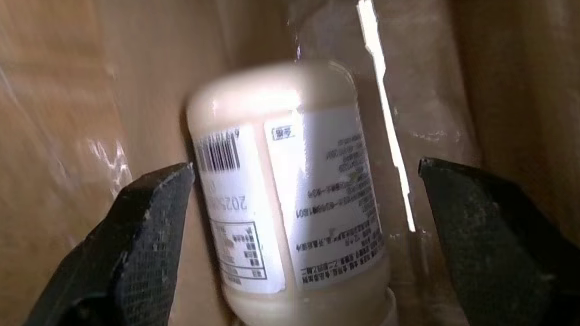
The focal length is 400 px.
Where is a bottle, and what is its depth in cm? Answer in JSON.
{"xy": [297, 219], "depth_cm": 11.0}
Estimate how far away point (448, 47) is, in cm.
13.5
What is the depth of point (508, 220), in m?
0.07
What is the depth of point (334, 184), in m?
0.11
